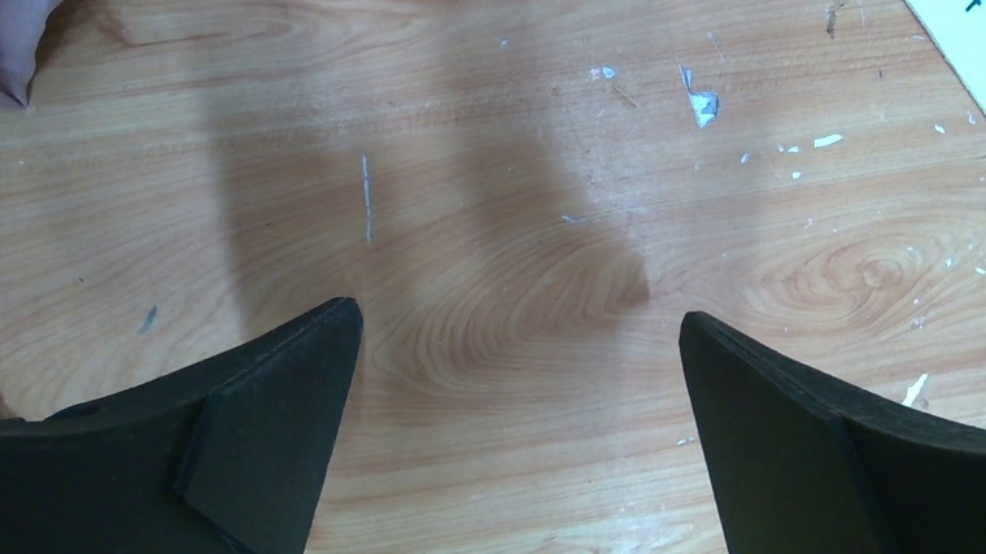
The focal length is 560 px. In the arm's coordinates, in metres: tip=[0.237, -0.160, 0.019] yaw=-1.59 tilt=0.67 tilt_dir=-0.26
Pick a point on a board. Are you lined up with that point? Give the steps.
Board: pixel (985, 5)
Going straight down, the gripper lands at: (509, 302)
Offset right in the picture ≈ 0.137 m
Offset up in the picture ≈ 0.086 m
Picture right, in the arm's axes = (cos(yaw), sin(yaw)) = (cos(-1.59), sin(-1.59)) = (-0.019, -1.000)
Picture up, in the arm's axes = (-sin(yaw), cos(yaw)) = (1.000, -0.019)
Move = offset right × picture right + offset up × picture up = 0.137 × (-0.019, -1.000) + 0.086 × (1.000, -0.019) = (0.083, -0.139) m
Target = tip + move = (0.237, -0.160) + (0.083, -0.139) = (0.320, -0.299) m
Distance to move = √(0.083² + (-0.139)²) = 0.162 m
Lined up (within 0.02 m)? 0.162 ≥ 0.02, so no
